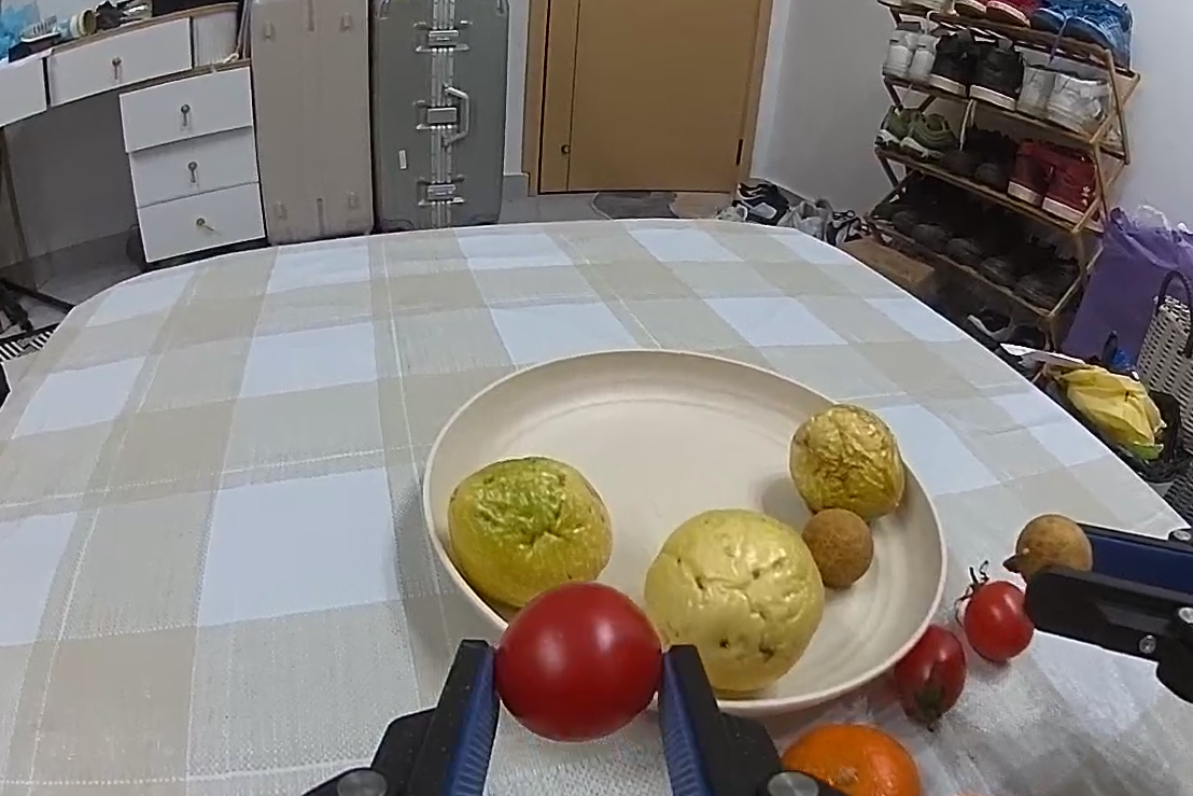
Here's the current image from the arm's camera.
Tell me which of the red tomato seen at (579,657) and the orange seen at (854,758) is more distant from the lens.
the orange

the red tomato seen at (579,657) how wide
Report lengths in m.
0.031m

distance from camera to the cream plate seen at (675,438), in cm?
33.9cm

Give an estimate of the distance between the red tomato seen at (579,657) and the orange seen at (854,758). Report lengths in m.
0.105m

